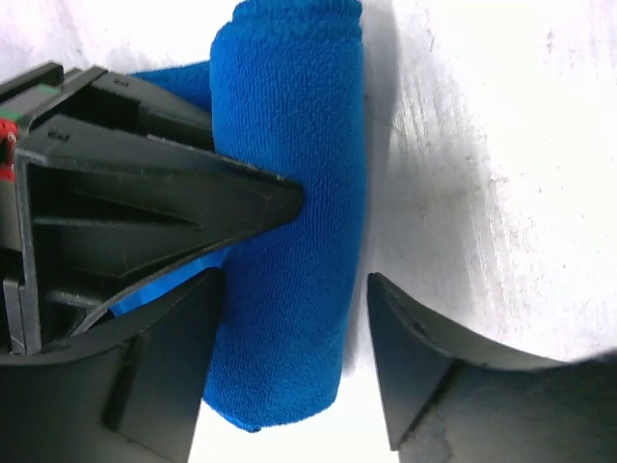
Q: If I'm looking through this camera, how far away is the spot at (x=508, y=153) (cm)?
A: Around 13.2 cm.
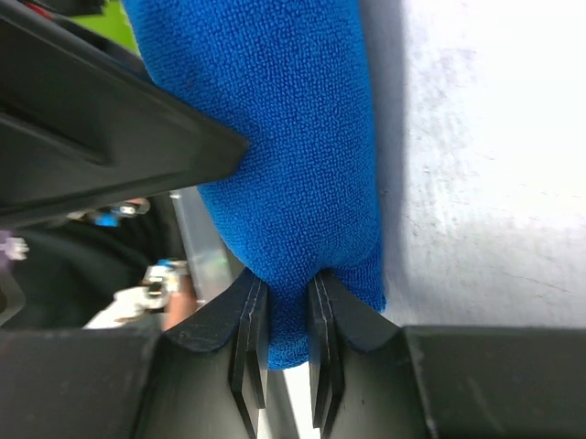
Q: If I'm looking through this camera, how far away is the spot at (x=153, y=144) (cm)?
A: Around 9.3 cm.
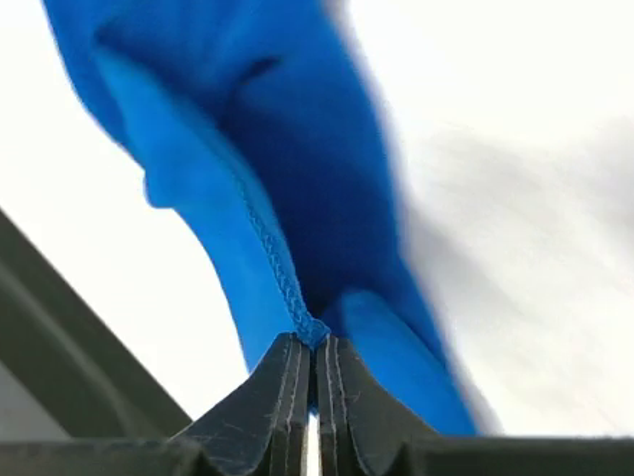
Q: If I'm looking through this camera, how far away is the spot at (x=123, y=290) (cm)?
A: Around 37.2 cm.
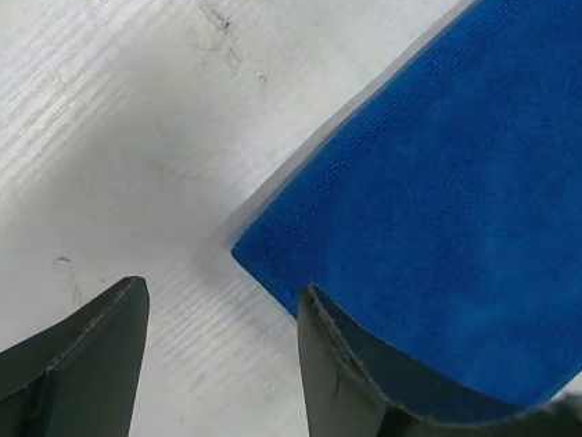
Q: If I'm looking through this camera, how far away is the spot at (x=117, y=25) (cm)?
A: Around 17.0 cm.
